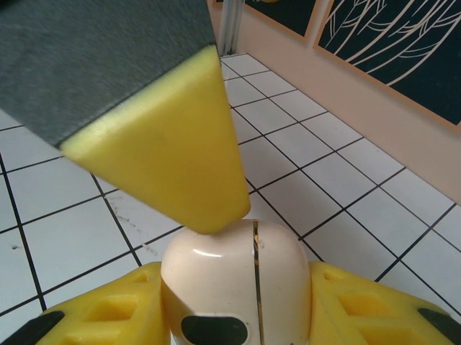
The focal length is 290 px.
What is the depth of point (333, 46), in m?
0.580
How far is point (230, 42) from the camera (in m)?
0.808
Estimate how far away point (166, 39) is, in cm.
5.3
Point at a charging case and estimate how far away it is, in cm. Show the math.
Location: (238, 277)
Edges: (163, 281), (310, 281)
Apparent span = 310 − 163 = 147 px
Actual span ≈ 3.9 cm
Depth = focal length × actual span / apparent span = 290 × 3.9 / 147 = 7.7 cm
